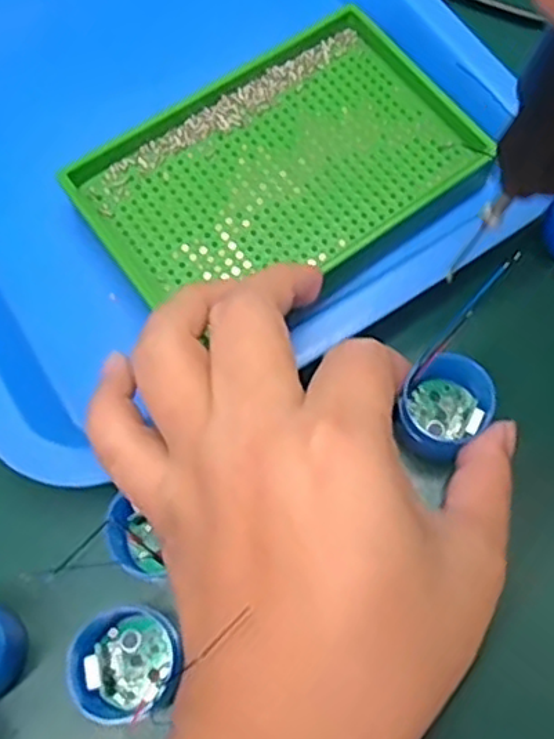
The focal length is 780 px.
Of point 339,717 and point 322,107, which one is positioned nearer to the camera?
point 339,717

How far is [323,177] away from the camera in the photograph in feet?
0.945

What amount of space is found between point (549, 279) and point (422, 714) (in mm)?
162

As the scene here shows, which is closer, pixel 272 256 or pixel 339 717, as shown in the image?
pixel 339 717

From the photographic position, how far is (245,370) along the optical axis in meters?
0.207

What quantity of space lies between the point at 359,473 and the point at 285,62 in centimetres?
18.9

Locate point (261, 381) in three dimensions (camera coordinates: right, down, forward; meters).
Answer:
(-0.004, 0.003, 0.204)

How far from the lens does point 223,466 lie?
0.665 feet

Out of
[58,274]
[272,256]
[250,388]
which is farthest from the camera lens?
[58,274]

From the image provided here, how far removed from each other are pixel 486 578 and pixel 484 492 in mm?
24

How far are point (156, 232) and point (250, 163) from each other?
4.4 centimetres

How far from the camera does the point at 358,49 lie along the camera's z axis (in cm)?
30.5

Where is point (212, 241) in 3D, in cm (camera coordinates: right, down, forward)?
(-2.3, -4.7, 28.1)

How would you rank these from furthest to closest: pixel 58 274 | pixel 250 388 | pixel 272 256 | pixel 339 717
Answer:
1. pixel 58 274
2. pixel 272 256
3. pixel 250 388
4. pixel 339 717

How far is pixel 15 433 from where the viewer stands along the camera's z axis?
0.252m

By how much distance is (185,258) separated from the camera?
0.279m

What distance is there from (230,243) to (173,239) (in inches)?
0.81

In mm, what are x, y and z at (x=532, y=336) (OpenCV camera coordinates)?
(95, -12, 284)

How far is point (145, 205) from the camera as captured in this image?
288mm

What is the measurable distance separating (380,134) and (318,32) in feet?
0.168

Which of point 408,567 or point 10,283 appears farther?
point 10,283

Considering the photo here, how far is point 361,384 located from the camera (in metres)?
0.205

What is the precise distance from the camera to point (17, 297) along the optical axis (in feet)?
0.981
